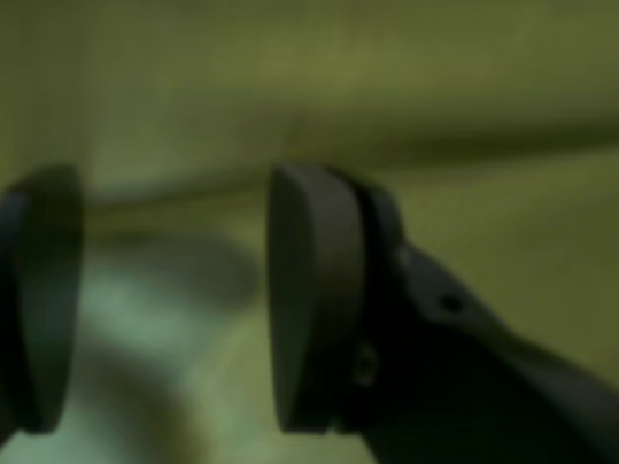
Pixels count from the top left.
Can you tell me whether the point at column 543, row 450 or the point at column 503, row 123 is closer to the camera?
point at column 543, row 450
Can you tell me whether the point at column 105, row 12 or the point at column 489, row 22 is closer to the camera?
point at column 105, row 12
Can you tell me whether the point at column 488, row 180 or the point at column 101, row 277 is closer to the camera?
point at column 101, row 277
